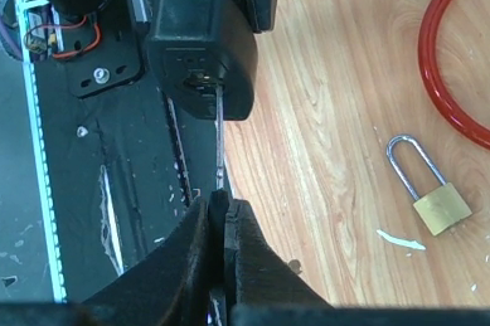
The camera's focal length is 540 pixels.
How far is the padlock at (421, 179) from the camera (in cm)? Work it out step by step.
Actual span ≈ 7.4 cm
Opposite edges: (393, 138), (453, 224)
Apparent span = √((453 - 393)² + (224 - 138)²) = 105 px
Depth = focal length × actual span / apparent span = 540 × 7.4 / 105 = 38.1 cm
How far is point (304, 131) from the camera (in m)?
0.41
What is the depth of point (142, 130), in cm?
45.4
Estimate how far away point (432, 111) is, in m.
0.39
